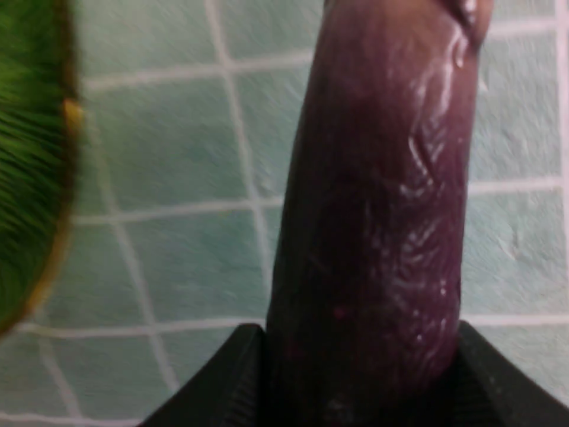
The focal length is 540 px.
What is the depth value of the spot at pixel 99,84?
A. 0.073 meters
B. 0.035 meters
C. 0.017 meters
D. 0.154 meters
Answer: D
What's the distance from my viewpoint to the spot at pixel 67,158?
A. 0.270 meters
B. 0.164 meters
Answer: B
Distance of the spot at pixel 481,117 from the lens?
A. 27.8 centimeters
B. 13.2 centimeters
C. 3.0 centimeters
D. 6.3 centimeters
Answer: B
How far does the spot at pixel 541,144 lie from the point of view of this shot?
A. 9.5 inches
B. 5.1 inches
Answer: B
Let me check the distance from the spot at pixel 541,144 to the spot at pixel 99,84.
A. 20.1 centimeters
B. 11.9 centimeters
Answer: B
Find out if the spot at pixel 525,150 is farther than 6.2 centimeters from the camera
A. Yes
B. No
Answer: A
